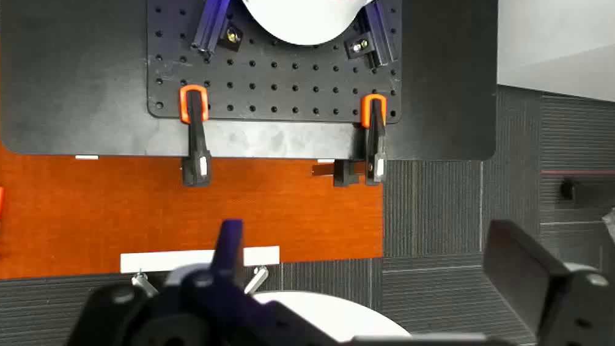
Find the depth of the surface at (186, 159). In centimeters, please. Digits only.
49.6
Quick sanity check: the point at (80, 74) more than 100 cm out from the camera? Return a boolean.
False
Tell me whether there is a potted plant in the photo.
No, there isn't
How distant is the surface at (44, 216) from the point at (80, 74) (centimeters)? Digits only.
78.6
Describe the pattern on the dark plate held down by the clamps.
A grid of small round holes
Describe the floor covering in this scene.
The floor is covered with dark grey, ribbed carpet tiles.
